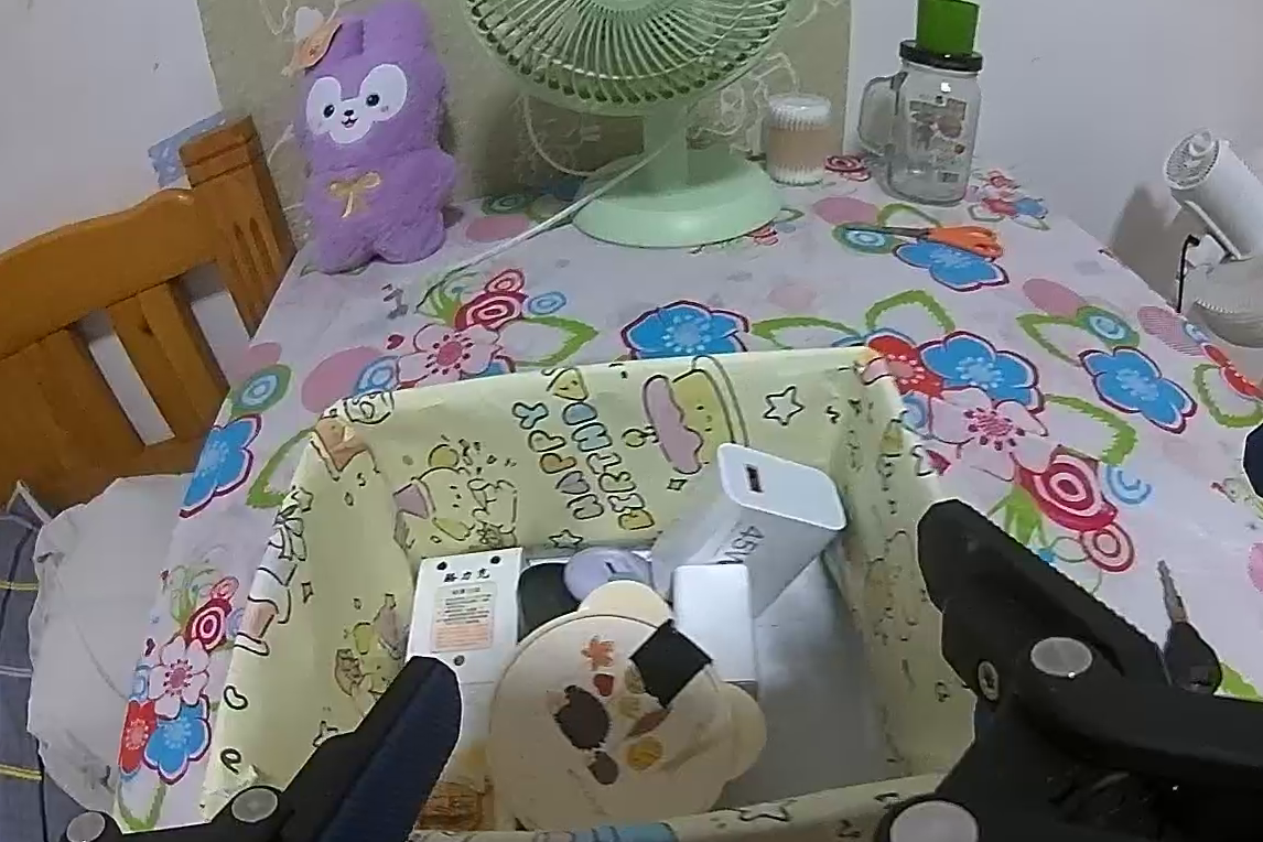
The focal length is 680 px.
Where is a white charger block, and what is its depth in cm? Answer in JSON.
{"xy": [757, 509], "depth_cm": 21.1}
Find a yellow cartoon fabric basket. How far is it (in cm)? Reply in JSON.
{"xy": [568, 455], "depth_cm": 23.4}
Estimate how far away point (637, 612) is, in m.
0.194
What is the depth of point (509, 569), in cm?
24.9
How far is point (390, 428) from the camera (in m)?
0.218
